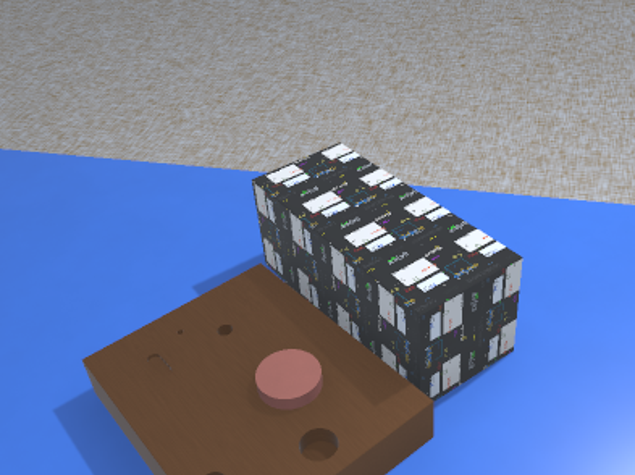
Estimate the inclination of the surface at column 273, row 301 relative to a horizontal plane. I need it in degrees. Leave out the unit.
0
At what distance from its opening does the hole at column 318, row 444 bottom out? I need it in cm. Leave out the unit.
1.3
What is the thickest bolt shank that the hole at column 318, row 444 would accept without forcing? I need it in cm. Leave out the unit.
2.5
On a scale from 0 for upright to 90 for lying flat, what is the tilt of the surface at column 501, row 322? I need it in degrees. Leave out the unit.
0
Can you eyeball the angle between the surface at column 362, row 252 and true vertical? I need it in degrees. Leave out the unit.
90
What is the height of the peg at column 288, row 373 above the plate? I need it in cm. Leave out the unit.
1.0
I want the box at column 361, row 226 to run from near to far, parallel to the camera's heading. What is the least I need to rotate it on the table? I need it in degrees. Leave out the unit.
30
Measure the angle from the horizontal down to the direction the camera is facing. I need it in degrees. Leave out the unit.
37
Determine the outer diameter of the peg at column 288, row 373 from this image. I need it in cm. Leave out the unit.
4.5
